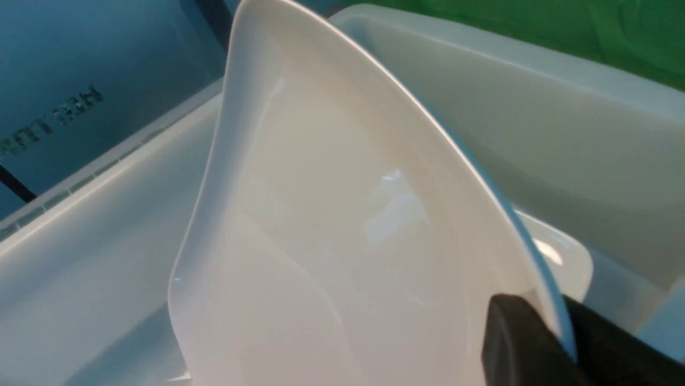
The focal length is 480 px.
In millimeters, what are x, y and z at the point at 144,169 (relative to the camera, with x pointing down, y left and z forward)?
(-28, 182, 425)

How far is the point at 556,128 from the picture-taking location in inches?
13.99

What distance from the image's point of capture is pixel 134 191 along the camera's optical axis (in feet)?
1.403

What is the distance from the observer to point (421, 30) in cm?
43.3

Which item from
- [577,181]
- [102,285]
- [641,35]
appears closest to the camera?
[641,35]

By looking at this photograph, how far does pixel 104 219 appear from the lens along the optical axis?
42.3 cm

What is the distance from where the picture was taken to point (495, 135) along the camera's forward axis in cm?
41.8

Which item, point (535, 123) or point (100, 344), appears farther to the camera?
point (100, 344)

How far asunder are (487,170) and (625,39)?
0.171 meters

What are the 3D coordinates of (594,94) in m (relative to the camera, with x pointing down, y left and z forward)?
(-0.071, -0.158, 0.319)

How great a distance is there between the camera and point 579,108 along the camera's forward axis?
0.329 metres

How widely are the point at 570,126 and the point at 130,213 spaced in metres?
0.369

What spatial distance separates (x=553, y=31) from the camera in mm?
350

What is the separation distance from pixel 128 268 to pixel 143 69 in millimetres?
1057

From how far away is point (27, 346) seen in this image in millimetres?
433

